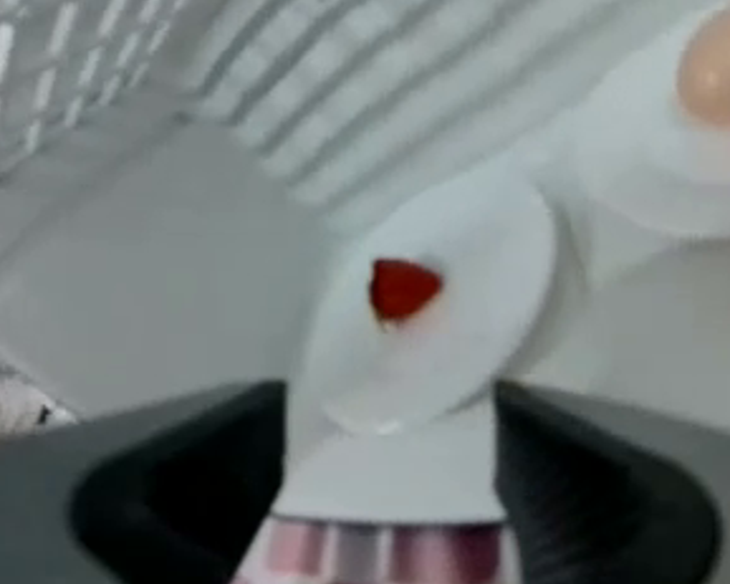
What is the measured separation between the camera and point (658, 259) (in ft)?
0.367

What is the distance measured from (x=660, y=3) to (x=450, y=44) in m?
0.118

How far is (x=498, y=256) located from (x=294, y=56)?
6.56 inches

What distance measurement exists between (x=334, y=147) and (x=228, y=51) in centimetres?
9.5

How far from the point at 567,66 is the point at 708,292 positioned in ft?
0.482

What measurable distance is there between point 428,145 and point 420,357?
136 mm

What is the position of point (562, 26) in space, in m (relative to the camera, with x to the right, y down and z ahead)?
(0.105, -0.135, 0.154)

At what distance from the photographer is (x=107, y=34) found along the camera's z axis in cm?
12.2

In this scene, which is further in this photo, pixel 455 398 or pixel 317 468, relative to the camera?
pixel 317 468

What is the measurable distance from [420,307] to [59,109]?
0.703 feet

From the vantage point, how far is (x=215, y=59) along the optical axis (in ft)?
0.679

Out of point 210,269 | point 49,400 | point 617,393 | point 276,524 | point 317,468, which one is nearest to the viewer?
point 617,393

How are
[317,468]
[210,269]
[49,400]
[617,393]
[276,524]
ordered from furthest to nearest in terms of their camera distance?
1. [276,524]
2. [210,269]
3. [317,468]
4. [49,400]
5. [617,393]

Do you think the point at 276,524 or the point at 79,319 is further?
the point at 276,524

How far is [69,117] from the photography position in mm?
160

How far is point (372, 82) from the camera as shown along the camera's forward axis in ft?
0.665

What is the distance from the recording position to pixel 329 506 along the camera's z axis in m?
0.170

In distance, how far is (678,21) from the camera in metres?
0.132

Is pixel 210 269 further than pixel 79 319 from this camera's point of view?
Yes

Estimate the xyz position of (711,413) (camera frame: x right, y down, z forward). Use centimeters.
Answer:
(9.3, 3.8, 8.4)

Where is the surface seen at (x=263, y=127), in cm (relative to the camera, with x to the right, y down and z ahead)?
(-7.1, -11.1, 24.1)

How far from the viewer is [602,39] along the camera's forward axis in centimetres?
15.3

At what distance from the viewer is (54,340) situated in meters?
0.147
